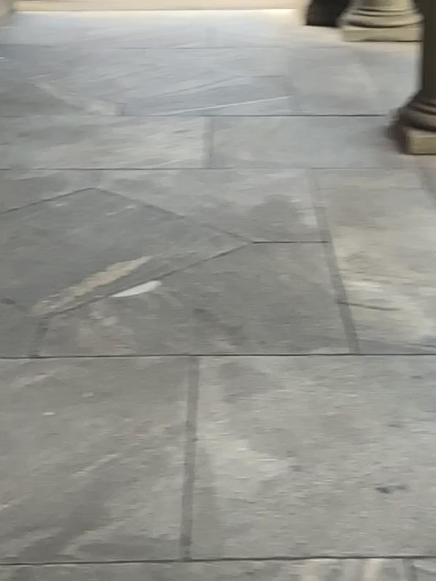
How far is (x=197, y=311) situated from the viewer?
3.83 m

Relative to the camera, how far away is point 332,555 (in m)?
2.63

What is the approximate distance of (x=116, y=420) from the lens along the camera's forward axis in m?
3.19

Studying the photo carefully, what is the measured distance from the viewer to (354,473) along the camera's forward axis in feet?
9.63

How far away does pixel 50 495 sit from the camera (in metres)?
2.86

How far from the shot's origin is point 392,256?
4.27m

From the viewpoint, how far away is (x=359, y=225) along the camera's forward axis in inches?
180
